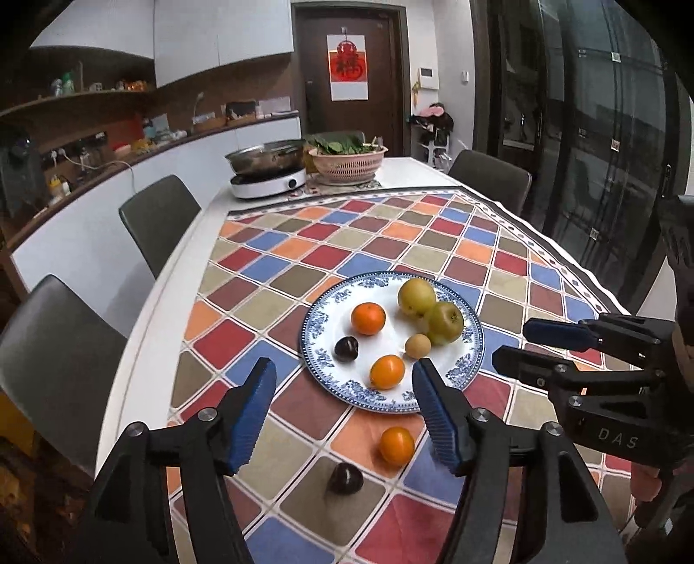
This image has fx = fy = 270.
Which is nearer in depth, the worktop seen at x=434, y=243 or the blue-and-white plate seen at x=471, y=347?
the blue-and-white plate
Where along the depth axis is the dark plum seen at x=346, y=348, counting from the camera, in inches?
approx. 10.8 inches
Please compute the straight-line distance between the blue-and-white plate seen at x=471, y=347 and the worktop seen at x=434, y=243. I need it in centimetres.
approx. 25.7 centimetres
